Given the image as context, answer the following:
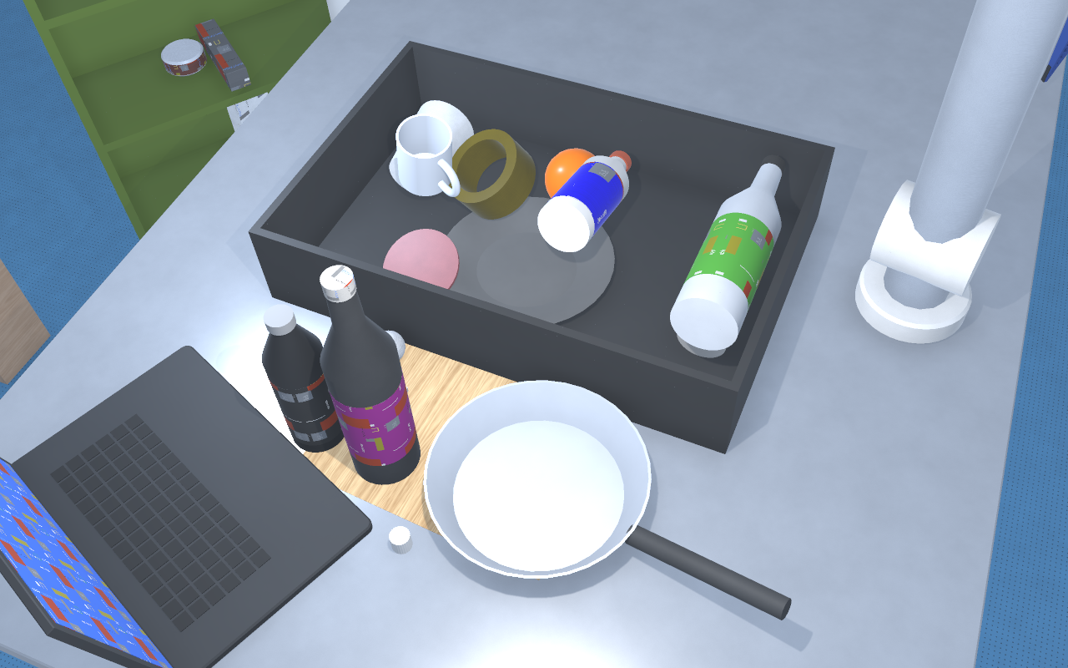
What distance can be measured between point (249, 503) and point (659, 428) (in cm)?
45.8

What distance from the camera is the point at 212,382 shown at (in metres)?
1.211

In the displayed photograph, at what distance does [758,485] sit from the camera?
43.76 inches

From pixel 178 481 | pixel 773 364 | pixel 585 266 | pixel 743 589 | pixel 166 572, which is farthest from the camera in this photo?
pixel 585 266

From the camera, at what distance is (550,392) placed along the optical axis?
1.156 meters

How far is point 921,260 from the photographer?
44.86 inches

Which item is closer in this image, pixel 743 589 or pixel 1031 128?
pixel 743 589

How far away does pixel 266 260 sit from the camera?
4.081 ft

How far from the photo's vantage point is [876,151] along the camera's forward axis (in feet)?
4.703

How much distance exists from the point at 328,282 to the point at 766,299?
1.584ft

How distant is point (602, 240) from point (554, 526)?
0.402 metres

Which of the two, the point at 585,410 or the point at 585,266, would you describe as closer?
the point at 585,410

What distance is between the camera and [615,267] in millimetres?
1313

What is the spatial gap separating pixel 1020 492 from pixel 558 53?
1291 millimetres

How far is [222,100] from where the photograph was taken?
203.0 centimetres

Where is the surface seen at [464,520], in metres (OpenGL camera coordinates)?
(-0.074, -0.199, -1.094)

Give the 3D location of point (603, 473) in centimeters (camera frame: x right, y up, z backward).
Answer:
(7.6, -15.2, -112.3)

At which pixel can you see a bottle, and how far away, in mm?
(585, 201), 1174 mm
